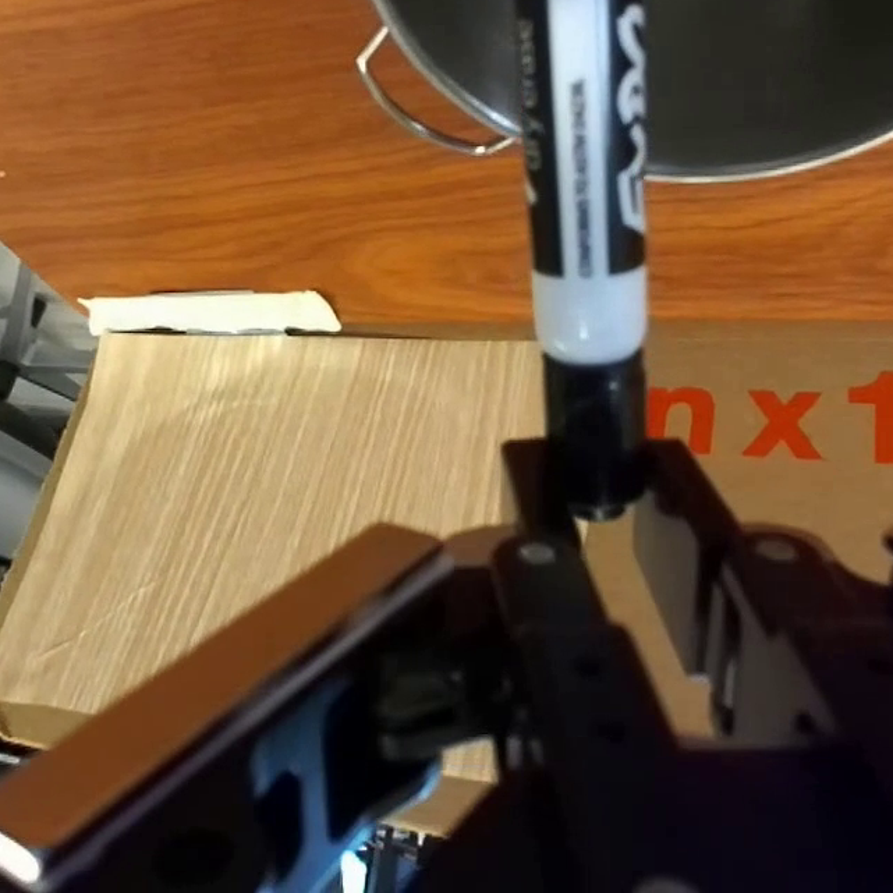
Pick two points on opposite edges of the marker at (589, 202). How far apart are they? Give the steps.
Real span ≈ 1.6 cm
Endpoints: (529, 206), (643, 200)
Span in the image = √((643 - 529)² + (206 - 200)²) = 114 px
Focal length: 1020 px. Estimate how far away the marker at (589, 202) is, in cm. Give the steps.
Distance from the camera = focal length × real span / span in the image = 1020 × 1.6 / 114 = 14.3 cm
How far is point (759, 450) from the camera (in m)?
0.316
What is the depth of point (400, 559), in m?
0.124
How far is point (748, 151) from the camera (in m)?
0.172
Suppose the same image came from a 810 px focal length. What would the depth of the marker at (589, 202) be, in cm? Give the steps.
Distance from the camera = focal length × real span / span in the image = 810 × 1.6 / 114 = 11.4 cm
